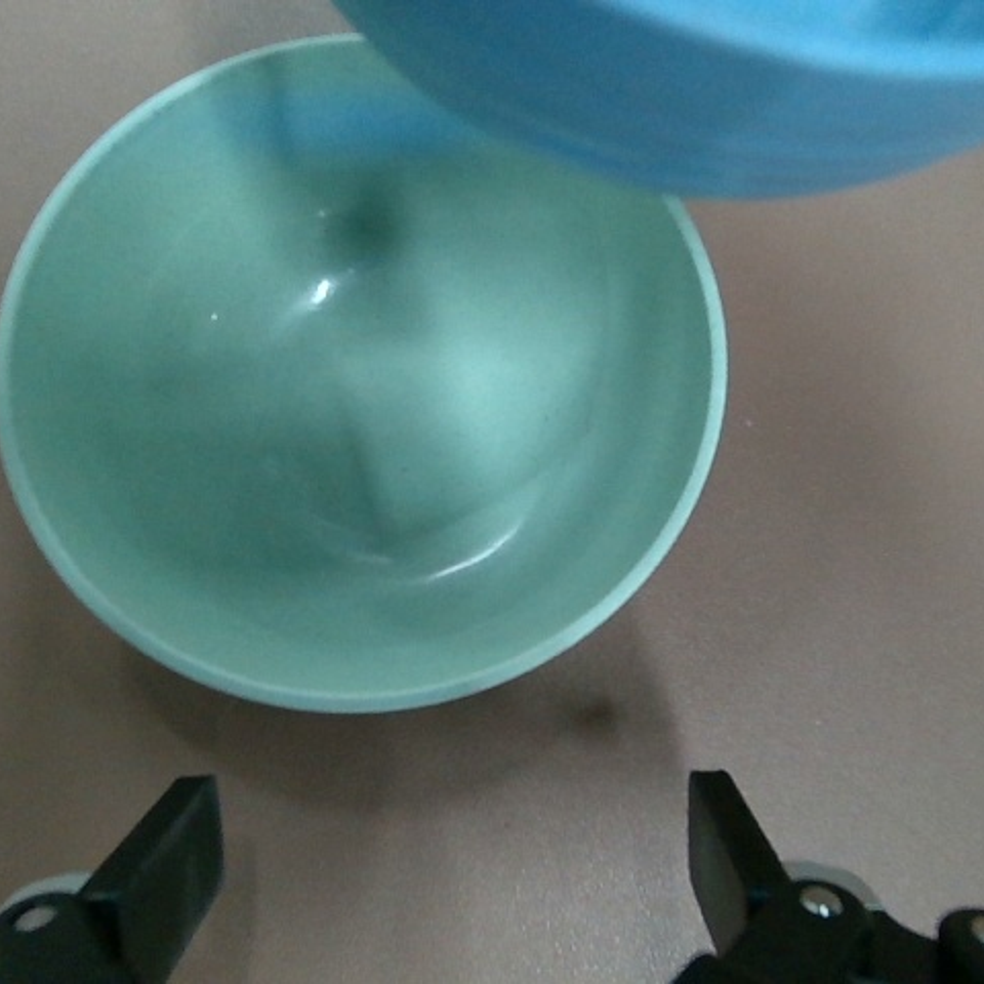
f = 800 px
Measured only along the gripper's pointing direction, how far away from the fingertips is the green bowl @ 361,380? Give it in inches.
1.5 in.
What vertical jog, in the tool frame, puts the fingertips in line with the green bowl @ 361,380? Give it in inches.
Up 3.3 in.
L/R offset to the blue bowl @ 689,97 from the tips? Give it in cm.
Right 3.1 cm.
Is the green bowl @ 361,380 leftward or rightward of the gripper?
Left.
